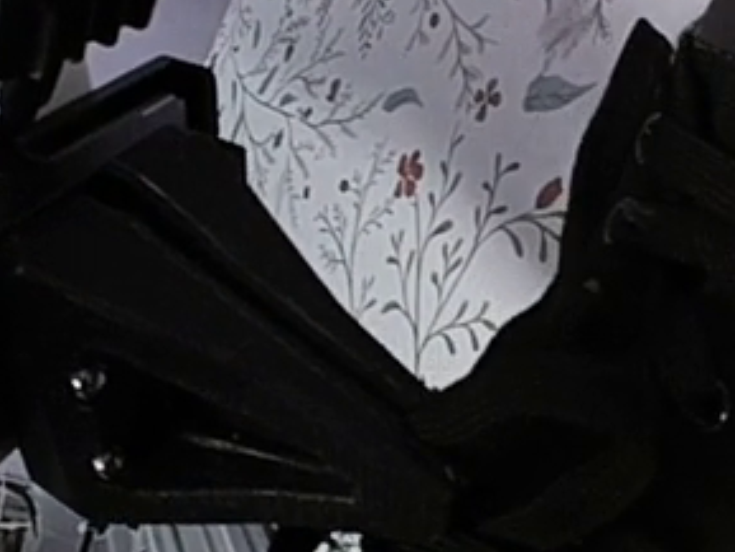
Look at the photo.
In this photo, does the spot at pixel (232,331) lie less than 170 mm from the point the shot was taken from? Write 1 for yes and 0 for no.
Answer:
1
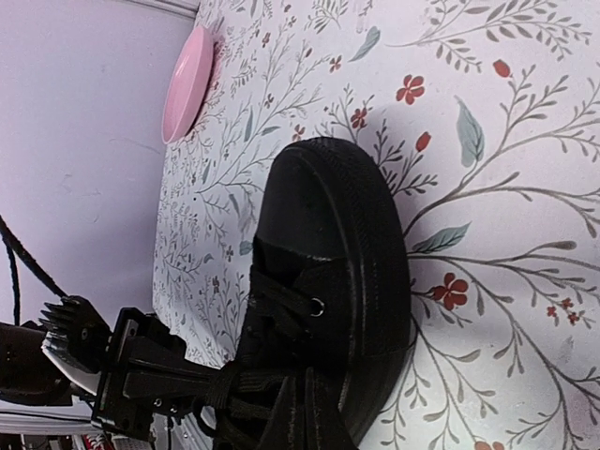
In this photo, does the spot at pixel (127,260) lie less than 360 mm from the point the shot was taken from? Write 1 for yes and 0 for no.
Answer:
0
